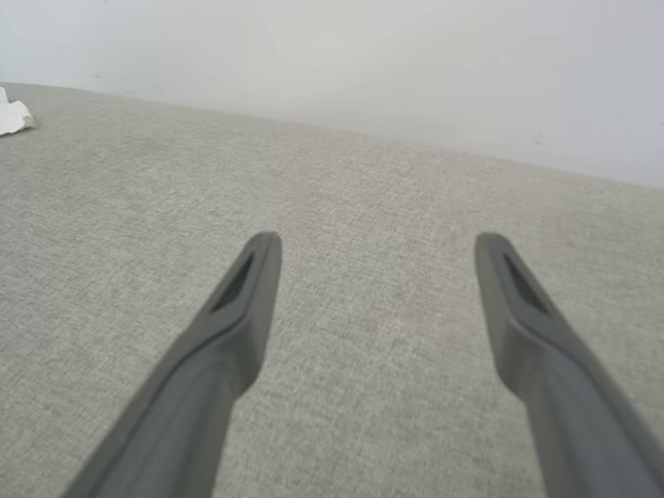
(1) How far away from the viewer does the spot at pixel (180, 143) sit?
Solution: 35.0 cm
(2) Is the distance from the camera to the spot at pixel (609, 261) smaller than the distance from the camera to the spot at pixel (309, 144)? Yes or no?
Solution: yes
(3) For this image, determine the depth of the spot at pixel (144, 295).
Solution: 21.1 cm
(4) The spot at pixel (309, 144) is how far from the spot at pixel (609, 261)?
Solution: 21.2 cm
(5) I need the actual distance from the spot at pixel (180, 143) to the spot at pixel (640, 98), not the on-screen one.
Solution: 40.9 cm
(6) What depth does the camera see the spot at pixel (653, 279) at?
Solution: 20.7 cm
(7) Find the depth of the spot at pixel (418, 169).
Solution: 30.5 cm
